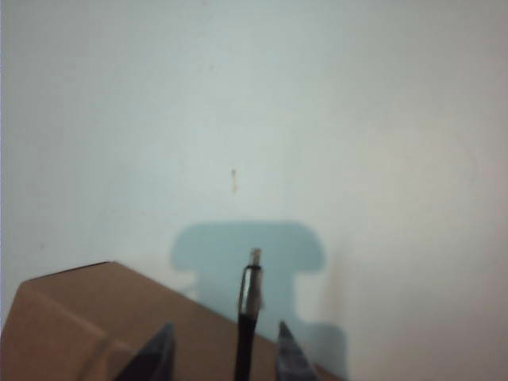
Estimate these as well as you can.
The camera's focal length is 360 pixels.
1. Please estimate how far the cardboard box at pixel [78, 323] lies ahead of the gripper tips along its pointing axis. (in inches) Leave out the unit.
1.7
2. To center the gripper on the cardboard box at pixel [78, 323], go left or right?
left
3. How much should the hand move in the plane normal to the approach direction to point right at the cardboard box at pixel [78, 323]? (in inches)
2.7 to the left; 1.8 down
